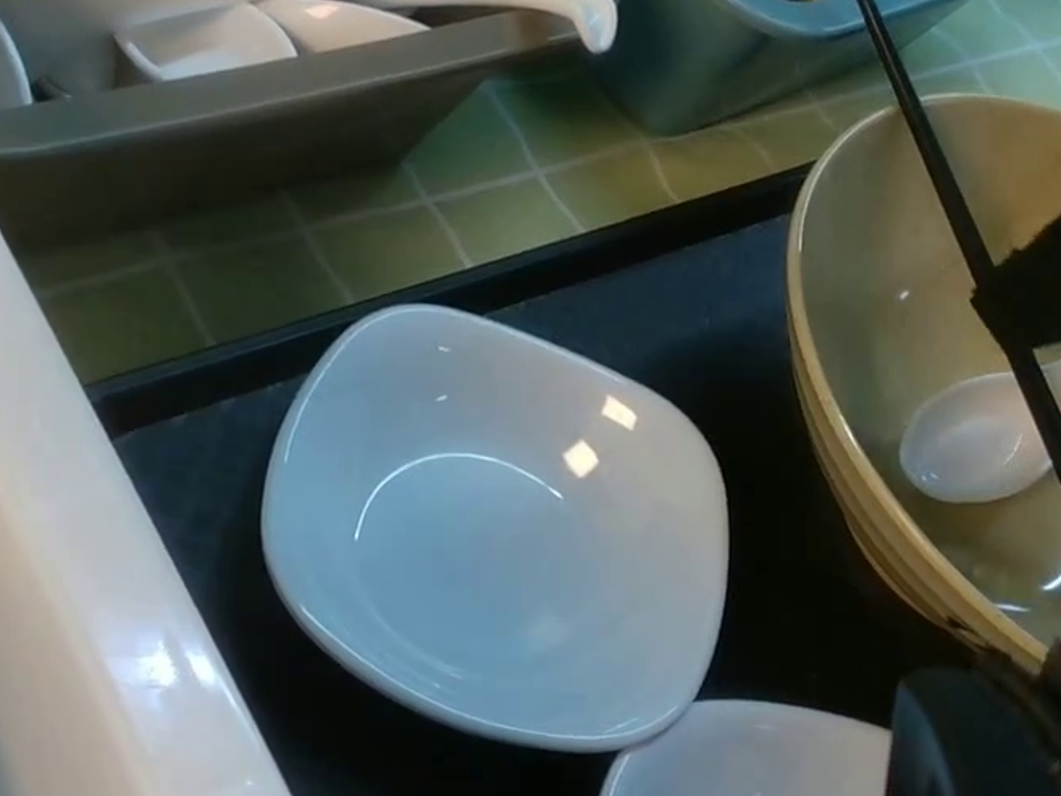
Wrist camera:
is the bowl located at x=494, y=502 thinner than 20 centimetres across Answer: yep
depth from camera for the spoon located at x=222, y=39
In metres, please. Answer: 0.432 metres
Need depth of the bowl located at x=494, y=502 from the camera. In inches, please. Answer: 16.8 inches
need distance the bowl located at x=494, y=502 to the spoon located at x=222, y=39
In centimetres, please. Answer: 15.9 centimetres
